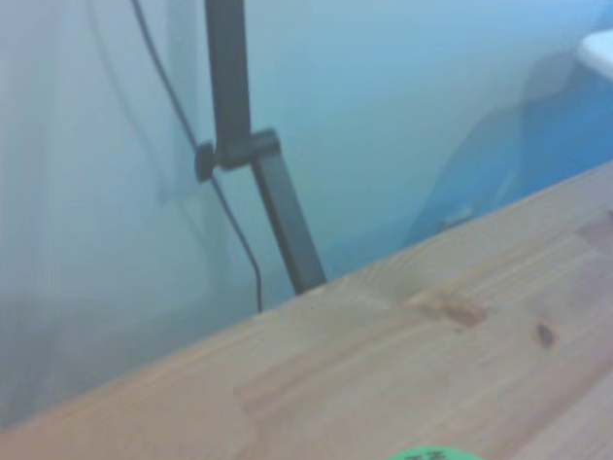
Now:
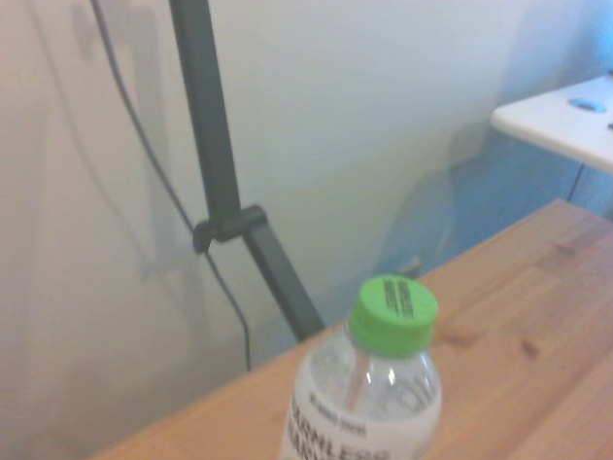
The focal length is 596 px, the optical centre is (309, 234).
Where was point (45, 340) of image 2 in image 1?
[57, 254]
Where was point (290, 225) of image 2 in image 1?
[327, 157]
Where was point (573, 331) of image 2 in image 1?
[603, 318]
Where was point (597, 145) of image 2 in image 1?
out of view
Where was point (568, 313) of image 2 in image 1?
[603, 296]
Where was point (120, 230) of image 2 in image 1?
[135, 150]
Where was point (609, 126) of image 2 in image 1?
out of view
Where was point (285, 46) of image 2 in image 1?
out of view
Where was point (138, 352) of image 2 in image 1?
[156, 273]
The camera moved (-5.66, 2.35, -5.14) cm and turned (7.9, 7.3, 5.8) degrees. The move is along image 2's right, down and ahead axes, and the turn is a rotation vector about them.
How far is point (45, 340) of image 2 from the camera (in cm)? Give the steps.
In image 1: (57, 254)
Lens distortion: small
With the camera's turn undone = (57, 254) rotated by (-7.9, -7.3, -5.8) degrees = (-36, 373)
Disparity in x = -36 - 45 = -81 px
Pixels from centre = -36 - 309 = -345 px
Depth = (focal length * move right - pixels from centre * move ahead) / disparity = (596 * (-5.66) - (-345) * (-5.14)) / (-81) = (-3373.36 - 1773.3) / (-81) = -5146.66 / (-81) = 63.5 cm
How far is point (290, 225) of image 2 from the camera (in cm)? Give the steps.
In image 1: (327, 157)
Lens distortion: small
With the camera's turn undone = (327, 157) rotated by (-7.9, -7.3, -5.8) degrees = (247, 242)
Disparity in x = 247 - 290 = -43 px
Pixels from centre = 247 - 309 = -62 px
Depth = (focal length * move right - pixels from centre * move ahead) / disparity = (596 * (-5.66) - (-62) * (-5.14)) / (-43) = (-3373.36 - 318.68) / (-43) = -3692.04 / (-43) = 85.9 cm
